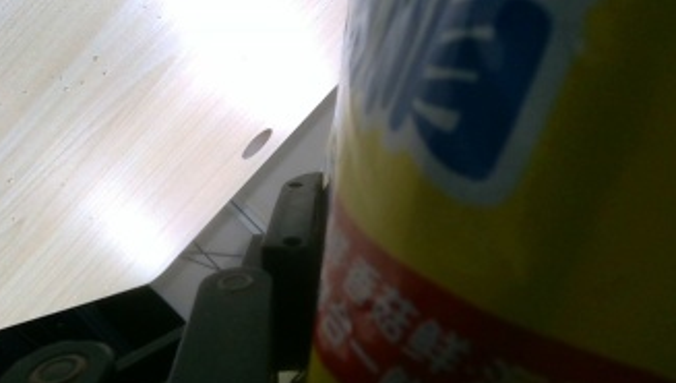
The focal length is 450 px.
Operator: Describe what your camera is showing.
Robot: A yellow package with red and blue printing fills the right side of the view, next to dark gripper parts and a light wood-grain tabletop.
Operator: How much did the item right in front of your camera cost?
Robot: Can't tell from a photo
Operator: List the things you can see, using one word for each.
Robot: Package, table, gripper, floor
Operator: distance from camera to the surface at <178, 226>, in cm? Digits only.
Robot: 61.3
Operator: Depth of the bag at <565, 201> from the viewer, in cm? Digits only.
Robot: 4.8
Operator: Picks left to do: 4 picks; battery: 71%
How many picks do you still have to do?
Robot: I have 4 picks left to do.
